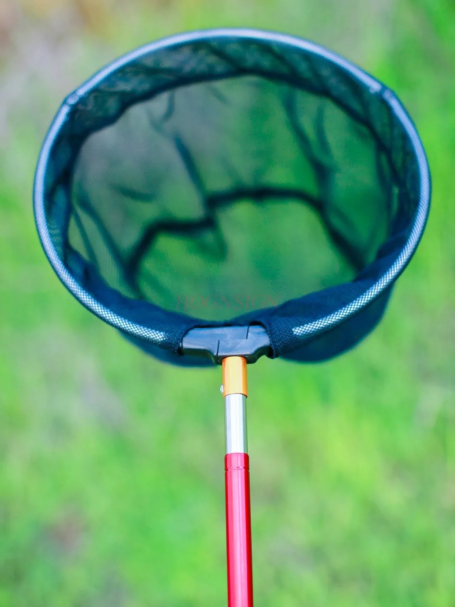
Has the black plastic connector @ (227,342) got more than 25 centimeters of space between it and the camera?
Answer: Yes.
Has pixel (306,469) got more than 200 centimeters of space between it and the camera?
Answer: No.
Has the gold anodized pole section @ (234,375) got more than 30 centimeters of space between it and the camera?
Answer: Yes.
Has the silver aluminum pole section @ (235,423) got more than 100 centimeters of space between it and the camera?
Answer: No.
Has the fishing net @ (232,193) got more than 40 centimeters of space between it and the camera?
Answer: Yes.
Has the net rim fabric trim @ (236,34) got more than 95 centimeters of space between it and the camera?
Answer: No.
